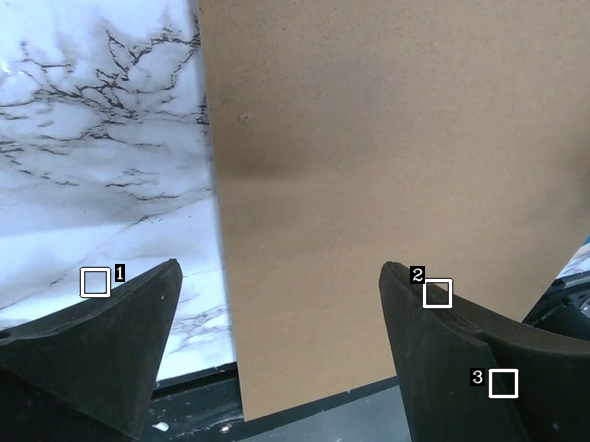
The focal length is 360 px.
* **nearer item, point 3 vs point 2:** point 3
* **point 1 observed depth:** 17.7 centimeters
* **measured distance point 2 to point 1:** 15.8 centimeters
